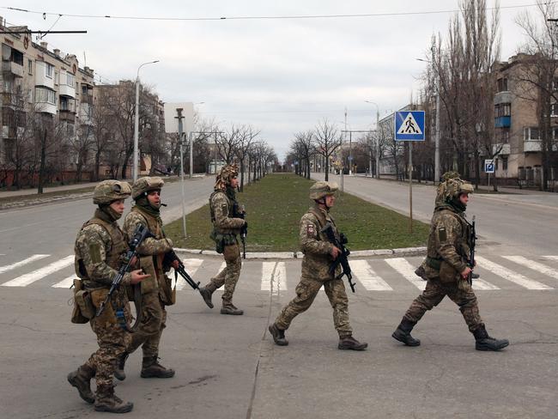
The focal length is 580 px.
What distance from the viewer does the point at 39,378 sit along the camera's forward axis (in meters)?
5.15

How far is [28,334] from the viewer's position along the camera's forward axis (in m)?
6.66

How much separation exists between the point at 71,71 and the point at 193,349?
6900 centimetres

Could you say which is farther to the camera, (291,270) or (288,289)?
(291,270)

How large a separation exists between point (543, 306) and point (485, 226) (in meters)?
10.7

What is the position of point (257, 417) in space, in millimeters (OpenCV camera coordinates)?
(-161, 1527, 4246)

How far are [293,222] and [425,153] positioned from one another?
4748 cm

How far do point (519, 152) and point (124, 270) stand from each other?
5796 centimetres

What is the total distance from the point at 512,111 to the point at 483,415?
59.2m

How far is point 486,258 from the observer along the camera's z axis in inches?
493

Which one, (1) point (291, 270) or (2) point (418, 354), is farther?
(1) point (291, 270)

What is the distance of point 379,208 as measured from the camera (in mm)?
25625

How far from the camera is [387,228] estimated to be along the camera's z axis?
17031mm

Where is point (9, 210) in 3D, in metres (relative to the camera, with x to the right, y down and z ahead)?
(-12.49, 0.06, 26.78)

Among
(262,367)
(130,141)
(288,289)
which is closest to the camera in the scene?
(262,367)

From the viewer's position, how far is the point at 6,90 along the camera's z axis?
42.9 meters

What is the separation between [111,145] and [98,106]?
19.8ft

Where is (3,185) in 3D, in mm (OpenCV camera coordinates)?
(-21226, -1882, 44531)

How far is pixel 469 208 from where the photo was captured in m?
25.9

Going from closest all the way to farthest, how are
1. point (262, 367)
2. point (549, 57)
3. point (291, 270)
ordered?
point (262, 367), point (291, 270), point (549, 57)

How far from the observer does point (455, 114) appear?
50125 millimetres

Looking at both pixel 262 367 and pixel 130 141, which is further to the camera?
pixel 130 141

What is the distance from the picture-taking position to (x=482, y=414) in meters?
4.31
